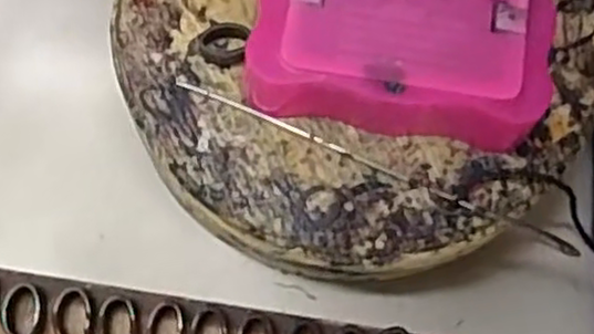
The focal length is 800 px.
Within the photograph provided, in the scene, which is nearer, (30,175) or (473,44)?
(473,44)

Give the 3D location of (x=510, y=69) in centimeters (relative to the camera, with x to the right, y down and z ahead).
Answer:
(7.4, -3.4, 28.1)

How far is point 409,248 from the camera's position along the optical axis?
297 mm

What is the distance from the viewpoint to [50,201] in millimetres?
340

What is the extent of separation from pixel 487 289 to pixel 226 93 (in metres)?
0.14

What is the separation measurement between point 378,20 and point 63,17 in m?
0.16

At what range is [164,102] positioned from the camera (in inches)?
12.02

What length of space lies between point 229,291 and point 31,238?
0.09 meters

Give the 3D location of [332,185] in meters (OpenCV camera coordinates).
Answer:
(0.013, 0.007, 0.301)

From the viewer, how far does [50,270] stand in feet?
1.08

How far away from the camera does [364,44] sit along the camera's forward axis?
28.1 cm

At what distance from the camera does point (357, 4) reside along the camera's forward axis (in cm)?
28.4

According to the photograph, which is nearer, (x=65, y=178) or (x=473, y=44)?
(x=473, y=44)

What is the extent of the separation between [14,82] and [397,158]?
0.17m

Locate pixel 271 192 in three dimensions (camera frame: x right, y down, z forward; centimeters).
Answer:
(-1.0, 1.0, 29.9)

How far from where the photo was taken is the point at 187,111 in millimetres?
305

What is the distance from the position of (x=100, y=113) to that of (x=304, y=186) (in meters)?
0.11

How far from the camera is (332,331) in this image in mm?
300

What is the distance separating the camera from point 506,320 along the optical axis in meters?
0.35

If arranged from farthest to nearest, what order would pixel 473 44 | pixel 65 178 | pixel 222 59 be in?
pixel 65 178, pixel 222 59, pixel 473 44

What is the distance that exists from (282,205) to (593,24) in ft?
0.48

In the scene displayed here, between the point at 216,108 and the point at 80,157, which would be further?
the point at 80,157

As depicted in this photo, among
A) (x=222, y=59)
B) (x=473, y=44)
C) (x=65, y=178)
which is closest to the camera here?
(x=473, y=44)
